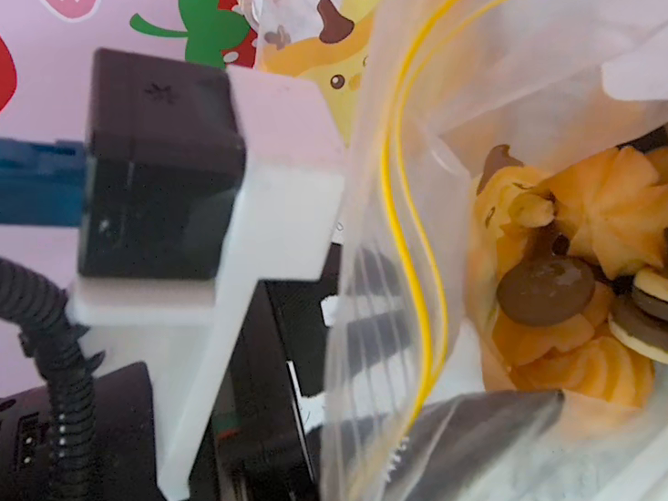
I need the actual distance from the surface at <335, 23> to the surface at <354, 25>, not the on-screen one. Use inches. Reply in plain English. I'd say 0.4 inches.
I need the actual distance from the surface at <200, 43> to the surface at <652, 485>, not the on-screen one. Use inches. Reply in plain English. I'd say 19.5 inches.
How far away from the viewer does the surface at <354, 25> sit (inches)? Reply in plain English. I'd estimate 12.3 inches.
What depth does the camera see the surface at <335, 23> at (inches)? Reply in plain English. Maybe 12.4 inches.
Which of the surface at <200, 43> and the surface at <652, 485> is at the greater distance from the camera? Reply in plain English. The surface at <200, 43>.
